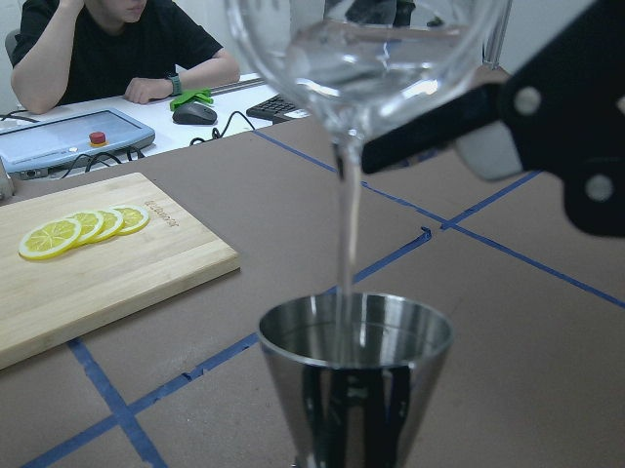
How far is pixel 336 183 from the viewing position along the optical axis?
621mm

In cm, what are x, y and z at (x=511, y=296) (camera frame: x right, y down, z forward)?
(18.7, 5.7, 42.8)

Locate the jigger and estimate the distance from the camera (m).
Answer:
(356,381), 0.094 m

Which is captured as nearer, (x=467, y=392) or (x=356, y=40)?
(x=356, y=40)

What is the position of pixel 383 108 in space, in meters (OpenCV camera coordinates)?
(0.017, -0.030, 0.108)

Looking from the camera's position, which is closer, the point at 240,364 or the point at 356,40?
the point at 356,40

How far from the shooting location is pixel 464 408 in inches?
12.62

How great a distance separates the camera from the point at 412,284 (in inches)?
17.26

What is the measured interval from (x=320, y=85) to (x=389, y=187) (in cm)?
51.4

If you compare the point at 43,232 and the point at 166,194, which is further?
the point at 166,194

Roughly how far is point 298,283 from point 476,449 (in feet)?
0.679

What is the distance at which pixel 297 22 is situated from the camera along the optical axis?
107mm

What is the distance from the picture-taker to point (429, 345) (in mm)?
118

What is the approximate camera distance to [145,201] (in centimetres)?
52.3

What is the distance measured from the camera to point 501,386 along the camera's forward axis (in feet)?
1.107

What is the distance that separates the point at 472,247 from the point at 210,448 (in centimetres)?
34.1

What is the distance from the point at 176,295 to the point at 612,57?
38.5 centimetres

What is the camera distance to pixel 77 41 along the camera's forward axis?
46.50 inches
